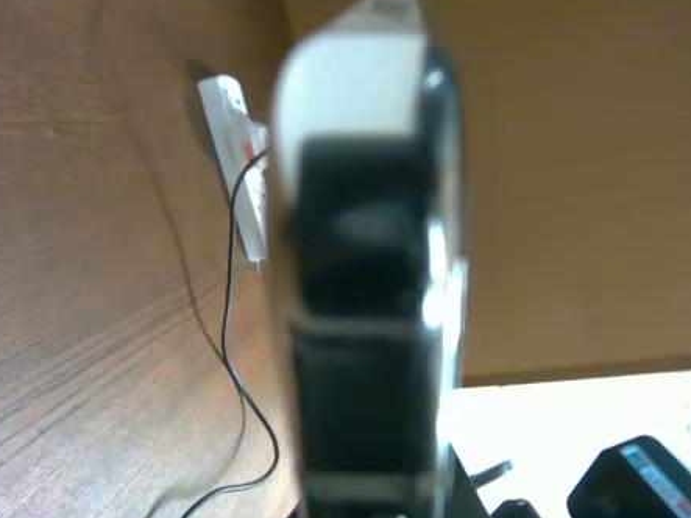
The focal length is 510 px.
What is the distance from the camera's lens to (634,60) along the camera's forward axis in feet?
2.578

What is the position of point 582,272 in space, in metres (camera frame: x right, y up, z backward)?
(0.428, -0.024, -0.871)

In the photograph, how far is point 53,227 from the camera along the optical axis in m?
0.349

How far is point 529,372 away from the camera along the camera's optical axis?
932mm

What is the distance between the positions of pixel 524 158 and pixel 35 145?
0.730m

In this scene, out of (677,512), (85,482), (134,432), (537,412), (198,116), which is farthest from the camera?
(537,412)

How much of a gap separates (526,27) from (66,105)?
2.368 ft

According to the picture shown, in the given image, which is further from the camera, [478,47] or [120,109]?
[478,47]

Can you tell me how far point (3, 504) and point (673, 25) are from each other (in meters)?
0.993

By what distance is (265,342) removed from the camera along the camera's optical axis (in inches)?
23.81

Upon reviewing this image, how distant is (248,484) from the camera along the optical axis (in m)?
0.510

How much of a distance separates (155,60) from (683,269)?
0.862 meters

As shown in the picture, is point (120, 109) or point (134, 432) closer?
point (134, 432)

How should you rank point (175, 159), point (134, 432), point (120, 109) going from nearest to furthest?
point (134, 432)
point (120, 109)
point (175, 159)

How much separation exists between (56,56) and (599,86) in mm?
772

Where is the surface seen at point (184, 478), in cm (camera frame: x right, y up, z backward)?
(-12.9, -17.8, -42.3)

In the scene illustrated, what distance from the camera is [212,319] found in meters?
0.509

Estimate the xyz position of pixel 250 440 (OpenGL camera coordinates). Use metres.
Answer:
(-0.096, -0.186, -0.529)

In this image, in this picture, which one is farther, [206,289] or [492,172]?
[492,172]

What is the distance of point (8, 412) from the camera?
11.66 inches

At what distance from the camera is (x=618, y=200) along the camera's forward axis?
832mm

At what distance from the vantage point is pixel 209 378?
19.07 inches

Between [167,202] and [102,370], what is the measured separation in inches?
6.56
